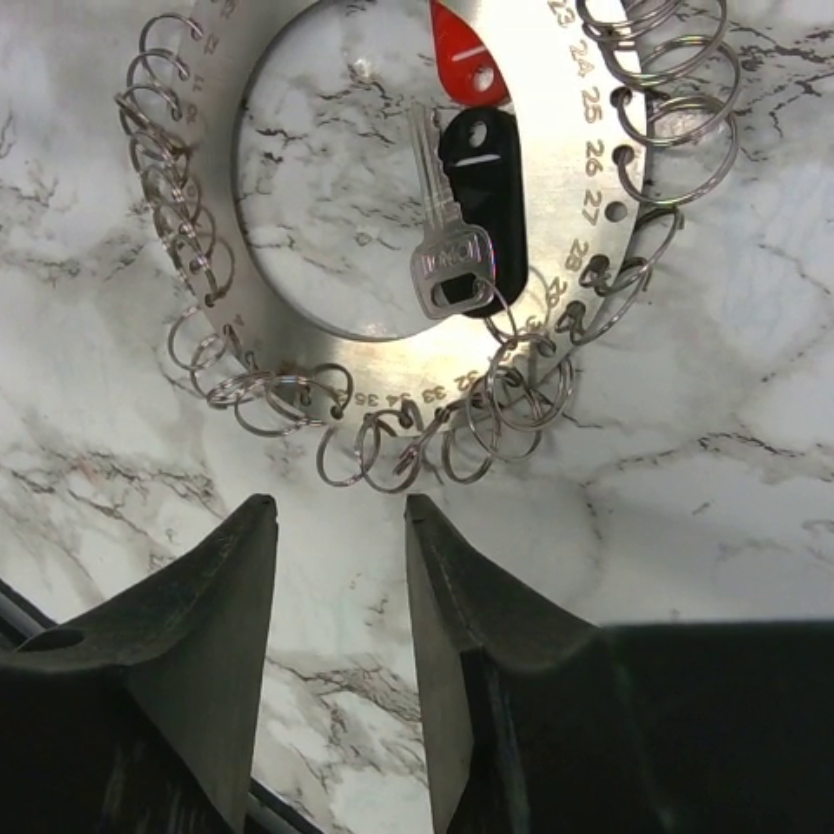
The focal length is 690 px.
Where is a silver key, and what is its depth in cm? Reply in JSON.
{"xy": [456, 251], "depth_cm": 16.6}
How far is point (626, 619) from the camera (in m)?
0.172
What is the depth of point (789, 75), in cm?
12.9
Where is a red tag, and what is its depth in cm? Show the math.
Location: (471, 77)
Edge pixels: (438, 66), (481, 44)
Span in the image = √((481 - 438)² + (66 - 44)²) = 48 px
True span ≈ 1.1 cm
Distance from the camera = focal length · true span / span in the image = 690 · 1.1 / 48 = 15.8 cm
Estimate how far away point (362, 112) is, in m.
0.176
